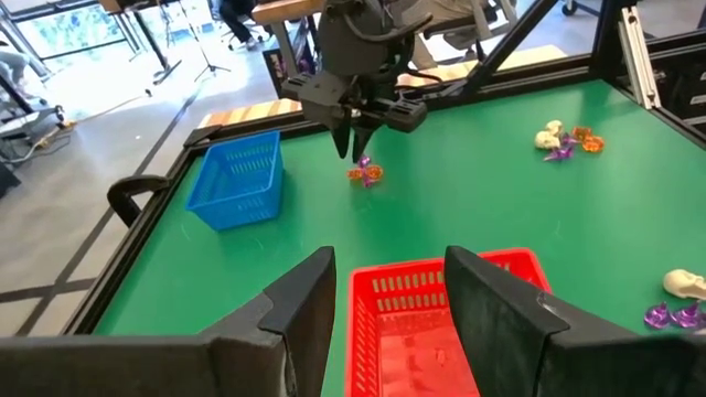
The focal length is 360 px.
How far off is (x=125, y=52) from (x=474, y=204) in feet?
16.036

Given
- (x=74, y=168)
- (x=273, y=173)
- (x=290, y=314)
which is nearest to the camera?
(x=290, y=314)

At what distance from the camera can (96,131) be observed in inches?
126.65

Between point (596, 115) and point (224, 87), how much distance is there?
11.221 feet

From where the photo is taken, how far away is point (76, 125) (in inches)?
135.42

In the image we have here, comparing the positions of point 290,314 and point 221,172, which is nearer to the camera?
point 290,314

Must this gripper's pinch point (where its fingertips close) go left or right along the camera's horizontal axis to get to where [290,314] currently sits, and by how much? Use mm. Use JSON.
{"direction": "left", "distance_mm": 22}

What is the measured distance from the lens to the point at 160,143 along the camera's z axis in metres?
2.732

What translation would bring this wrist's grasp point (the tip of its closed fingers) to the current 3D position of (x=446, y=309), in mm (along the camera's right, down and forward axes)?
(75, 83, 227)

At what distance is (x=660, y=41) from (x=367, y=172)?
539 millimetres

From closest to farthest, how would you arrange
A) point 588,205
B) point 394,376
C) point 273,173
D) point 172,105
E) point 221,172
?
point 394,376
point 588,205
point 273,173
point 221,172
point 172,105

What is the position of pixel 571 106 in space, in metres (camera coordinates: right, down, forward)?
(0.324, -0.143, 0.532)

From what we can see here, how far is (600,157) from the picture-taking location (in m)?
0.438

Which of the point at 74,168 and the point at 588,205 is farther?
the point at 74,168

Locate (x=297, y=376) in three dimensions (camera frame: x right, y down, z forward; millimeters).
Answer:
(-11, 33, 66)

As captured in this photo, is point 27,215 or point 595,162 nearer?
point 595,162

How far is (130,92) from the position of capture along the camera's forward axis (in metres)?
3.652

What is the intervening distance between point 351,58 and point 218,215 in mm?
256

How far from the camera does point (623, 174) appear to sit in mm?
408

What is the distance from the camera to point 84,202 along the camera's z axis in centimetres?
229.8

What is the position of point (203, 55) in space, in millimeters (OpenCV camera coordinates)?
(-1640, -1565, 3802)

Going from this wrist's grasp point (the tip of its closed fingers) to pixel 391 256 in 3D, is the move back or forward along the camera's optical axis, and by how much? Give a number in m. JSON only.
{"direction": "forward", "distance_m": 0.283}

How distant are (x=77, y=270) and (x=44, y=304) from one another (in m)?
0.197

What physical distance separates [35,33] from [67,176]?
2.301 m

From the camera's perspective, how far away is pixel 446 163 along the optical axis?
0.493 metres

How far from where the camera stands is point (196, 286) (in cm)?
41.7

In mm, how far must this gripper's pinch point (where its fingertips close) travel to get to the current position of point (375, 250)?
296
